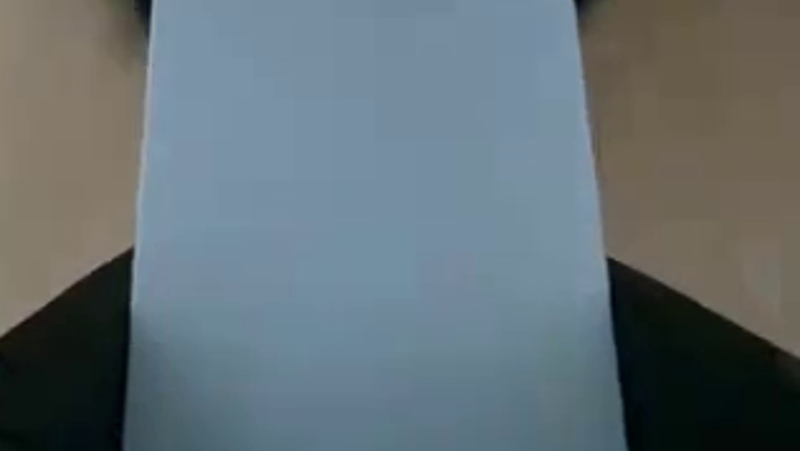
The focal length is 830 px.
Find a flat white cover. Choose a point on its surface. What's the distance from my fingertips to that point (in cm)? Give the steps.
Where the fingertips would meet: at (369, 291), depth ≈ 10.9 cm
Flat white cover: at (370, 176), depth ≈ 8.3 cm
Forward = object depth - fingertip depth = 8.3 - 10.9 = -2.6 cm
Right of the fingertips ≈ -0.2 cm
Down from the fingertips ≈ -1.6 cm
Total distance = sqrt(forward^2 + right^2 + down^2) = sqrt((-2.6)^2 + (-0.2)^2 + (-1.6)^2) = 3.1 cm
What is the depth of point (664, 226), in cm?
13.5
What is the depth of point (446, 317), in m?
0.079
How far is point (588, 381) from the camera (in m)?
0.078
